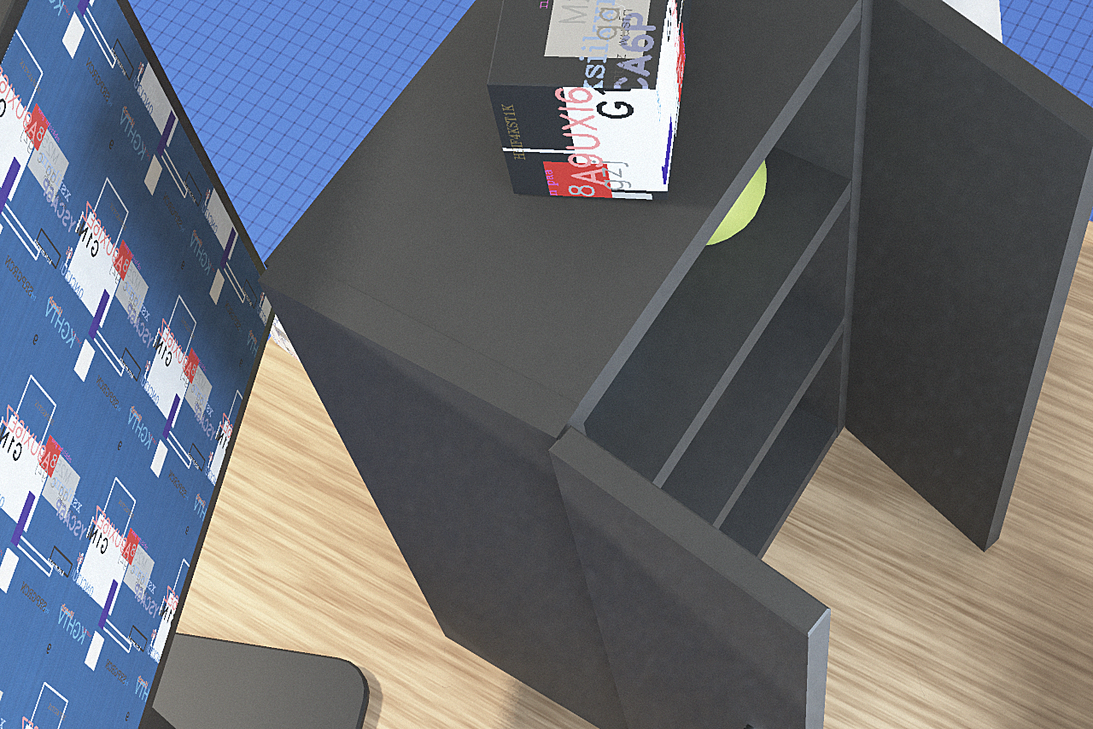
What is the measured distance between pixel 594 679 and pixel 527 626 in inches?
2.04

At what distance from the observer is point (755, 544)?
1098mm

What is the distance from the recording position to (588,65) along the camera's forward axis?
65.5 centimetres

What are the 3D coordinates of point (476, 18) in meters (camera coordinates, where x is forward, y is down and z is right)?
(0.775, -0.162, -0.033)

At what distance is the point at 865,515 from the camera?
1117 mm

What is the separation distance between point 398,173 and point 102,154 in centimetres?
17.6

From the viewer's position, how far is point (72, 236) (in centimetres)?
80.0

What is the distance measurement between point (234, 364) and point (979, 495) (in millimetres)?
470

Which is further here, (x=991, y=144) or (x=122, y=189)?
(x=122, y=189)

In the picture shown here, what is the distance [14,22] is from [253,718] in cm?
52.9

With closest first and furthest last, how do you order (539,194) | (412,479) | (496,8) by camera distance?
(539,194) < (496,8) < (412,479)

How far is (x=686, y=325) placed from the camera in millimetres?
849

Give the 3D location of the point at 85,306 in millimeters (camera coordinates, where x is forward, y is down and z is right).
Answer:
(822, -29, -228)

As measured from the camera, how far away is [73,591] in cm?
84.2

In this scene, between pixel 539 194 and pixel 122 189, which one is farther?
pixel 122 189

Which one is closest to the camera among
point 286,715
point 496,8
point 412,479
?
point 496,8

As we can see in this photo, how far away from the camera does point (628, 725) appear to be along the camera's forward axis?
98.6cm

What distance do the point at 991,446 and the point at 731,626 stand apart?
0.361 metres

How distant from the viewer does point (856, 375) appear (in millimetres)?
1071

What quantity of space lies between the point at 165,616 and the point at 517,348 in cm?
37.4

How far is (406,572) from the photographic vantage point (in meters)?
1.139

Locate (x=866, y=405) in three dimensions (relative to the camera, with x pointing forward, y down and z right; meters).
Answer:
(1.090, 0.027, 0.210)

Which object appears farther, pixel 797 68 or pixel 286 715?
pixel 286 715
